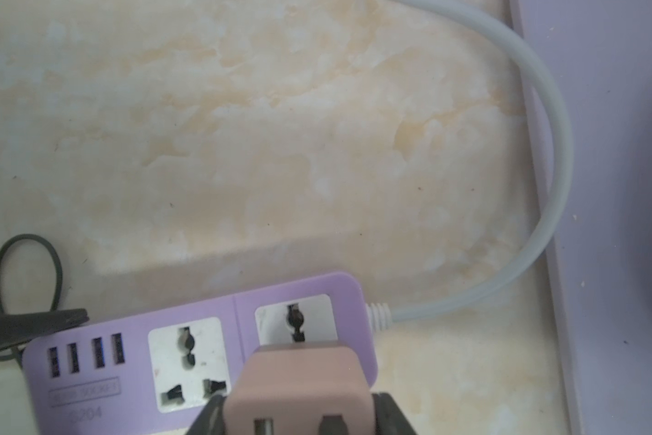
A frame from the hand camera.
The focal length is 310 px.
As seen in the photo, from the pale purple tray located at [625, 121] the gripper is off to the left.
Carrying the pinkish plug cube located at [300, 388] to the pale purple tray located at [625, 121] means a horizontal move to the right in the frame.
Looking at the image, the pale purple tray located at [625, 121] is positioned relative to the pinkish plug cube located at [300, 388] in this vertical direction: up.
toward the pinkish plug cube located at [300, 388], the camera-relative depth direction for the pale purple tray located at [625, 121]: closer
